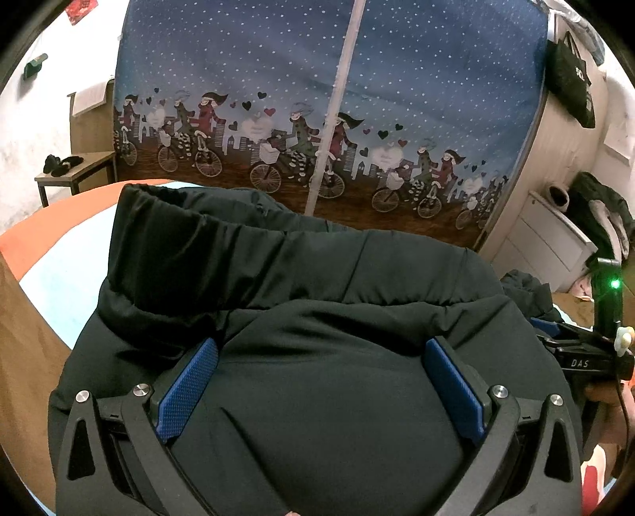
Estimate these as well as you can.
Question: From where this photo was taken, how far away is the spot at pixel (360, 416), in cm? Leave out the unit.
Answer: 9.5

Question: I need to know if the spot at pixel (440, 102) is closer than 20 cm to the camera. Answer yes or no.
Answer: no

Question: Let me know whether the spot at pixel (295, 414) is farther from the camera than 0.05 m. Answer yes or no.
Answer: yes

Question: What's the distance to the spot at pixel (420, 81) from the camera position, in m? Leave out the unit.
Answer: 0.490

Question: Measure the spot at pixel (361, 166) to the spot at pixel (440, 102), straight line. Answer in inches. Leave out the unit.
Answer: 13.0

